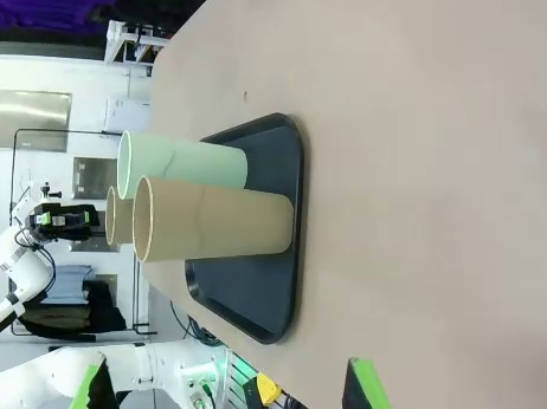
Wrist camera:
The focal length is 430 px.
### Is the tan cup at (185, 220) narrow enough for the fingers, given they open to 100 mm?
yes

### vertically in the picture, does the mint cup at (145, 155) go down or up to reach the tan cup at (185, 220)?
down

### Does the tan cup at (185, 220) have to shift right or left so it's in the horizontal middle of the photo?
right

